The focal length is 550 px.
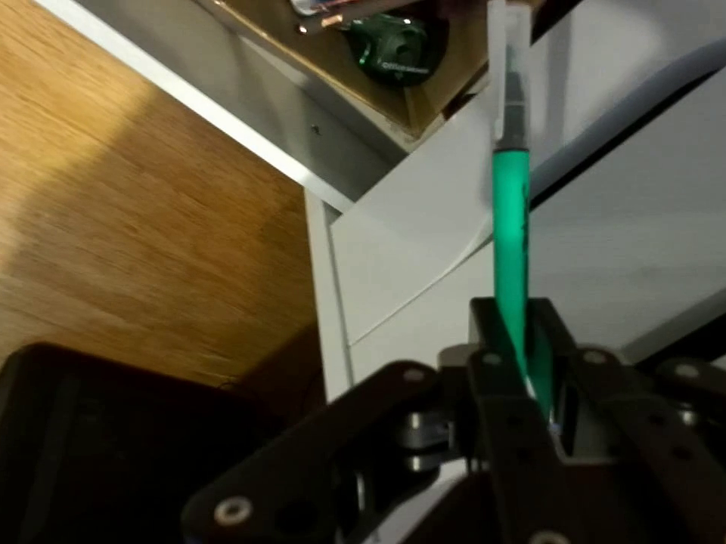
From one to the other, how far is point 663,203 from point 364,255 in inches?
6.81

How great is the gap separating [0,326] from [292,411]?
676 millimetres

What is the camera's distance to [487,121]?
29.8 centimetres

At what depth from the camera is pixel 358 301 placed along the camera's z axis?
1.018 ft

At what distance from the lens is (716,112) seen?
194 millimetres

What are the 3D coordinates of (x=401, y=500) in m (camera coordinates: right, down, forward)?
(0.008, 0.048, 0.116)

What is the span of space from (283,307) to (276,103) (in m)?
0.814

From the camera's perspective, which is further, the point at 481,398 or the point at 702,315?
the point at 702,315

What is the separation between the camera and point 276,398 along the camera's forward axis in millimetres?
1420

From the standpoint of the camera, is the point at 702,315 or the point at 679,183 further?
the point at 679,183

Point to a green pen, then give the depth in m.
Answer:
(511,218), 0.162 m

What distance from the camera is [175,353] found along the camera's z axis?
1.226 metres

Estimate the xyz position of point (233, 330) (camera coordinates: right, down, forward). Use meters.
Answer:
(-0.272, 0.124, 1.200)

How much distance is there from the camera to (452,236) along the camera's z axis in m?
0.273

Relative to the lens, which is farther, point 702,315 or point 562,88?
point 562,88

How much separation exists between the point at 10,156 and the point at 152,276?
0.297m

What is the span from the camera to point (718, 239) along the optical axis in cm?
16.9

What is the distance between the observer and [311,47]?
1.111ft
